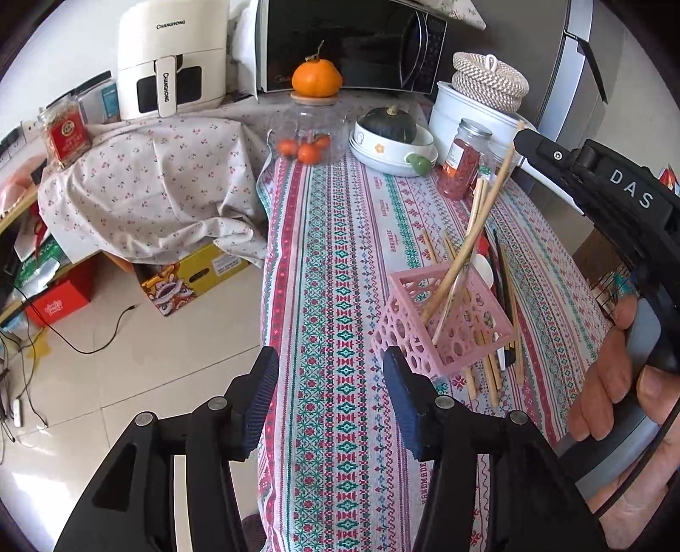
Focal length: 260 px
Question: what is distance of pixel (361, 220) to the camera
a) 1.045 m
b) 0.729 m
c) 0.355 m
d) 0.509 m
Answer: c) 0.355 m

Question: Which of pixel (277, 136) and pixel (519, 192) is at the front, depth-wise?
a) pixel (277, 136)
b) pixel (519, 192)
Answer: a) pixel (277, 136)

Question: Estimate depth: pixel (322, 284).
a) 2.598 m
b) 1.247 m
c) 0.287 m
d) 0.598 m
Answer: c) 0.287 m

